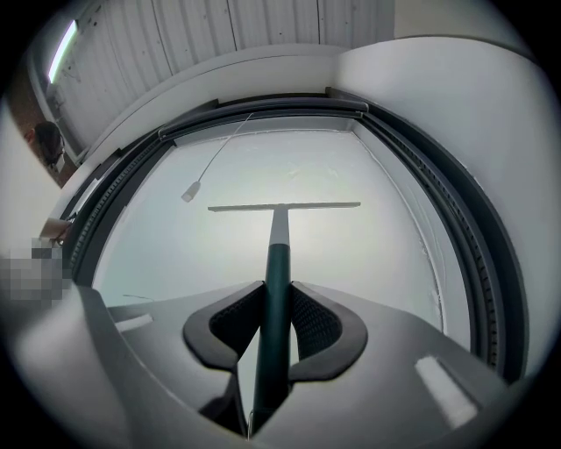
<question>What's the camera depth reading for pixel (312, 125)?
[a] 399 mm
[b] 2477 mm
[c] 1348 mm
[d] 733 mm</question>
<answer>[a] 399 mm</answer>
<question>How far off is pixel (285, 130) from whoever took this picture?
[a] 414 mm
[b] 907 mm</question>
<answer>[a] 414 mm</answer>
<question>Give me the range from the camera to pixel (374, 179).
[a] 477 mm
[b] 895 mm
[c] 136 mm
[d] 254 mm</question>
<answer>[d] 254 mm</answer>
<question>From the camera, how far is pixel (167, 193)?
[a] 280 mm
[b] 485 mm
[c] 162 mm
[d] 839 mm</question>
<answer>[a] 280 mm</answer>
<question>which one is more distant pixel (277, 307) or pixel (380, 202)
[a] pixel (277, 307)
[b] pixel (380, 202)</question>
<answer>[b] pixel (380, 202)</answer>
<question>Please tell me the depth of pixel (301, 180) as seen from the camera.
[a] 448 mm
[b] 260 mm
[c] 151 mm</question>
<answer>[b] 260 mm</answer>
